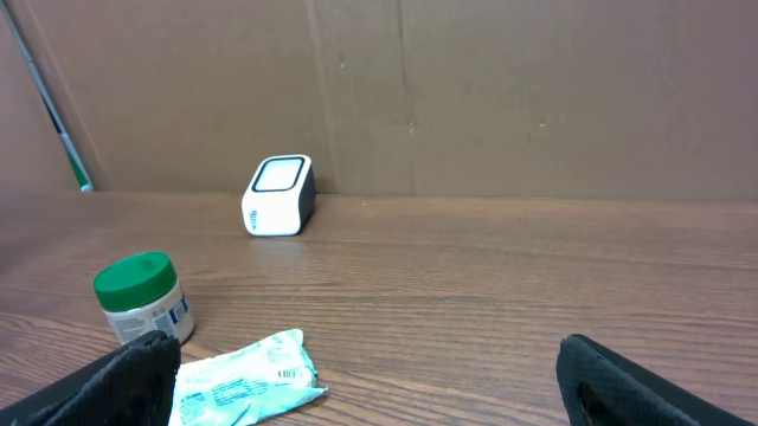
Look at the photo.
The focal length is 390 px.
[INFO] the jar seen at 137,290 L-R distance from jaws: Left by 212 millimetres.
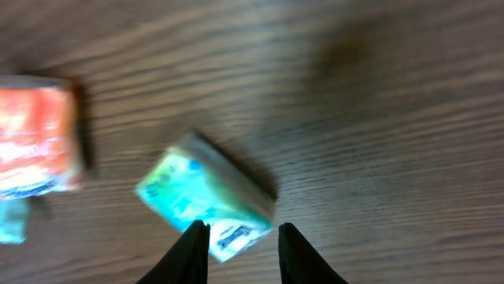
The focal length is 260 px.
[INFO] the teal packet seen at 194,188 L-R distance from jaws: Left by 30 millimetres.
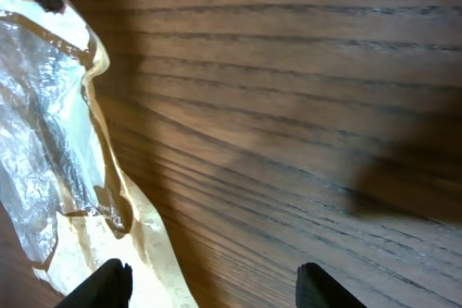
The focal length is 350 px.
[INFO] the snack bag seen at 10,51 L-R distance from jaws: Left by 75 millimetres.
